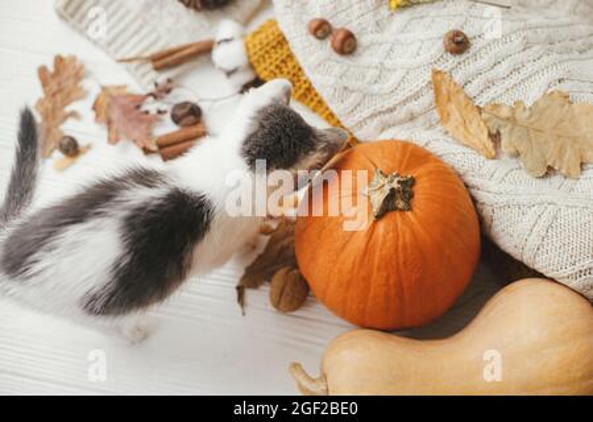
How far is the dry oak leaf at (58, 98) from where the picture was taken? 74.9 cm.
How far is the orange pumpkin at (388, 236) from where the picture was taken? 60.1 cm.
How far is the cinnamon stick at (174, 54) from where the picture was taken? 74.4 cm.
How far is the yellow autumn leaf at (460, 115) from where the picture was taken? 65.1 cm.
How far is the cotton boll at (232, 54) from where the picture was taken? 71.9 cm.
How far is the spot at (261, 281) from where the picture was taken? 69.9 cm.
